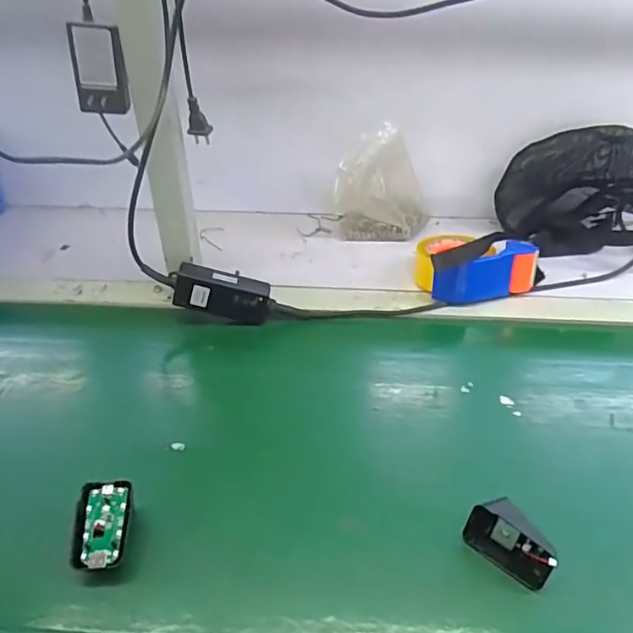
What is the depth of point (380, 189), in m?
0.777
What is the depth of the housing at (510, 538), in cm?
42.7
